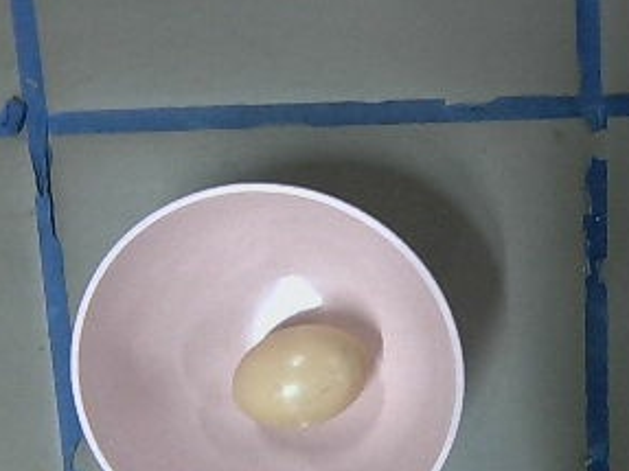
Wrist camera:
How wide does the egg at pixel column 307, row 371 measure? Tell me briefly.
Roughly 52 mm.
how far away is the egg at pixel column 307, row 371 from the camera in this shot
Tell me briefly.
About 417 mm.
